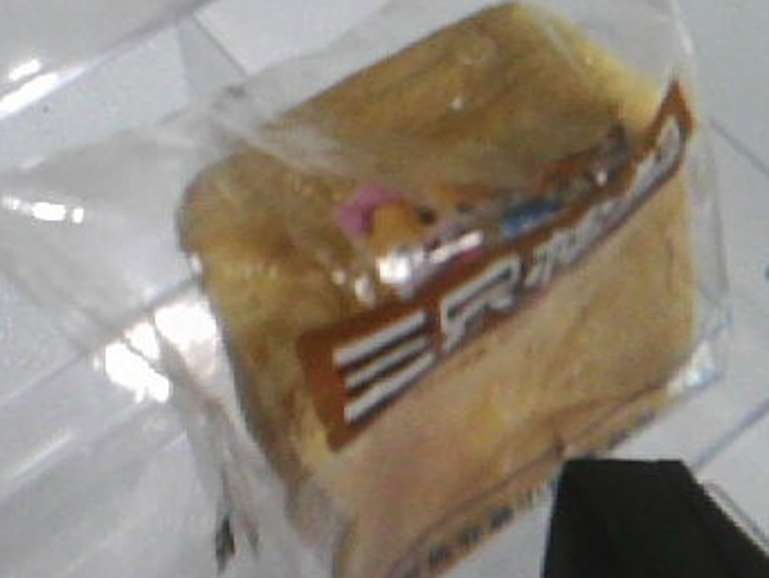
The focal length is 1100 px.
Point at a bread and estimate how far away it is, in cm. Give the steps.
Location: (455, 300)
Opposite edges: (245, 415), (682, 150)
Size in the image = sqrt((682 - 245)^2 + (415 - 150)^2) = 511 px
Physical size ≈ 7.2 cm
Depth = focal length * physical size / size in the image = 1100 * 7.2 / 511 = 15.5 cm
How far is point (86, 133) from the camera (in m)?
0.366
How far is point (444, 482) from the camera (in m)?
0.169
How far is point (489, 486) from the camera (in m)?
0.176
